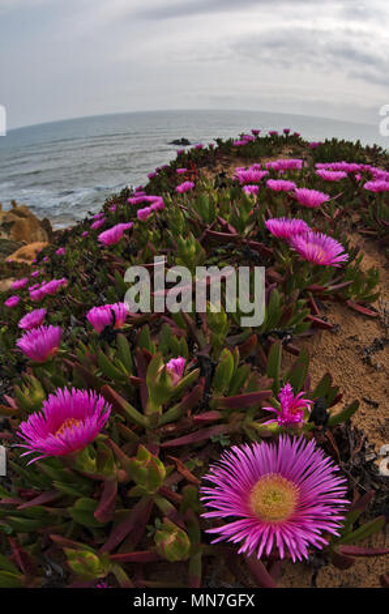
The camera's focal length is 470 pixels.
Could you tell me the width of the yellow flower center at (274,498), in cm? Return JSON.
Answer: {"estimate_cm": 3.0}
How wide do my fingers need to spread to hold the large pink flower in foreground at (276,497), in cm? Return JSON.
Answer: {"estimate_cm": 8.9}
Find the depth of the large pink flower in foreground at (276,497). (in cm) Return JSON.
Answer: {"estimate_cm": 28.7}
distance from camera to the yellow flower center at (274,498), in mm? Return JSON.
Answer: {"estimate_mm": 286}
